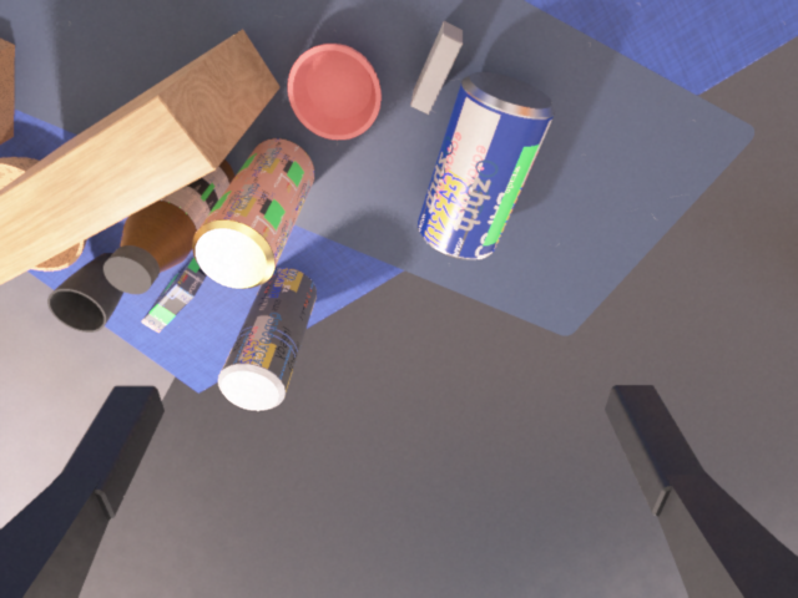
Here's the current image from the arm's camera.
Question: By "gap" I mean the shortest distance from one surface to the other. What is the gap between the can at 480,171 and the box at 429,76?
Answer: Around 11 mm.

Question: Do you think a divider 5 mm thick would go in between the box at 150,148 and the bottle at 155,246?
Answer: Yes.

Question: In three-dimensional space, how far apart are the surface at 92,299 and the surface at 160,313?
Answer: Around 55 mm.

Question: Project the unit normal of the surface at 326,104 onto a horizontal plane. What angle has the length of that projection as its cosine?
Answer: Around 89 degrees.

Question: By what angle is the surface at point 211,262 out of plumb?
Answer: Around 90 degrees.

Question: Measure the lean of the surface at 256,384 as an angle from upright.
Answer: Around 90 degrees.

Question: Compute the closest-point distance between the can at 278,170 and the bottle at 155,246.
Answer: Around 17 mm.

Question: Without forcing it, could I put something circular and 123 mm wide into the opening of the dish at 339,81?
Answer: No.

